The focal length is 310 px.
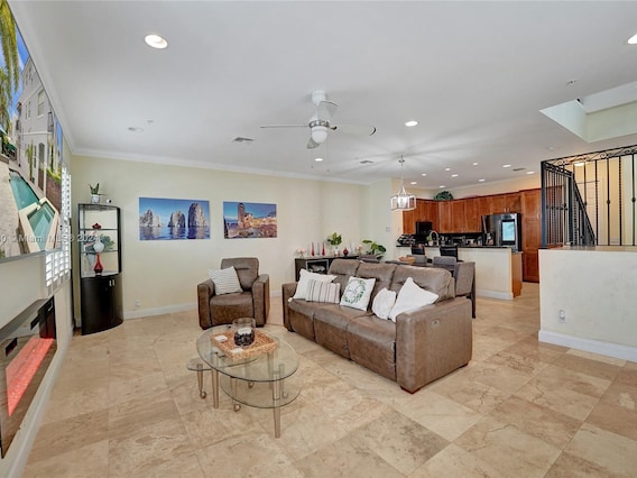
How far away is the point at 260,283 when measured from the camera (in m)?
4.62

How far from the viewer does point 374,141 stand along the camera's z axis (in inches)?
188

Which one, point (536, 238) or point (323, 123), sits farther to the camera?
point (536, 238)

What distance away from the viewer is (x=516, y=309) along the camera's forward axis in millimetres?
5328

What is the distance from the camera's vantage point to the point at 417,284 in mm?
3267

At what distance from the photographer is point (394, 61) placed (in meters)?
2.57

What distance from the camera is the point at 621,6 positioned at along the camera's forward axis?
2.02m

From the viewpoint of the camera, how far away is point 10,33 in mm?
1552

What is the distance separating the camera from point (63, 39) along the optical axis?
219 cm

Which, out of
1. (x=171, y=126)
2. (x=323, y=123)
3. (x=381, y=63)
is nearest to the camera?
(x=381, y=63)

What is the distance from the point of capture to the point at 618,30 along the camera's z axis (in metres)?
2.27

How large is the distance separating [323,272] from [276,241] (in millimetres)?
1315

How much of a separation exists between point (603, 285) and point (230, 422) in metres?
4.10

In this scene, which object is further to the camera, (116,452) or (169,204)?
(169,204)

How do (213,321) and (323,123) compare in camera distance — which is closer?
(323,123)

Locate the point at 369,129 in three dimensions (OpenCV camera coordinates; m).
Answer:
(0.53, -1.14, 3.19)

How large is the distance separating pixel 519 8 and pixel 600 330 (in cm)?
343

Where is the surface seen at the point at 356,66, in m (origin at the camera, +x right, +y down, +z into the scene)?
(0.32, -1.48, 2.64)

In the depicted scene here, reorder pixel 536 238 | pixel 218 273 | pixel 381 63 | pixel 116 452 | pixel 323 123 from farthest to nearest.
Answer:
pixel 536 238, pixel 218 273, pixel 323 123, pixel 381 63, pixel 116 452

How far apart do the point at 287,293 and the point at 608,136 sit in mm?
5367

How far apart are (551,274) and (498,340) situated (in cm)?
105

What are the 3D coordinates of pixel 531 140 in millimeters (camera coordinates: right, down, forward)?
(3321, -1535, 4835)

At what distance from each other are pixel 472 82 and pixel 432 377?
279 cm
